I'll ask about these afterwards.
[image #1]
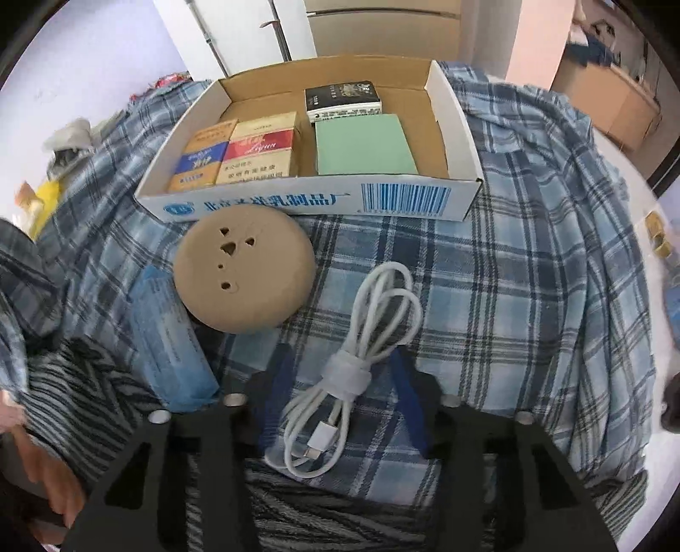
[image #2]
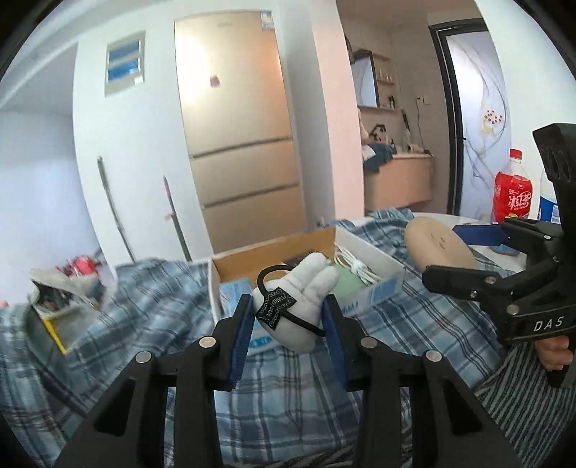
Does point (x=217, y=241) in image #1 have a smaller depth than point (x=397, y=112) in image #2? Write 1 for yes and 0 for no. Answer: 1
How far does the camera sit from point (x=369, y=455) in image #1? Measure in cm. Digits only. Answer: 11.4
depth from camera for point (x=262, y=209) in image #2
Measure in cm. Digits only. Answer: 111.8
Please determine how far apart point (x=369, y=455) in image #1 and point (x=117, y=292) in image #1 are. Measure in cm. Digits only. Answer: 23.5
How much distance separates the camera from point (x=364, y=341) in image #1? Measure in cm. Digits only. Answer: 12.7
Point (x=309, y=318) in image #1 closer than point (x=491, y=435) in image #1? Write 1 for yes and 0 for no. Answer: 0
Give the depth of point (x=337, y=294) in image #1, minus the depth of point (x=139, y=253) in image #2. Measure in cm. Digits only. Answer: -126.4
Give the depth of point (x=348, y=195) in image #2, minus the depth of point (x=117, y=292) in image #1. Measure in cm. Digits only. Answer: 119.4
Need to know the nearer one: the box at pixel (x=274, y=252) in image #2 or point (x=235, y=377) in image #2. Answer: point (x=235, y=377) in image #2
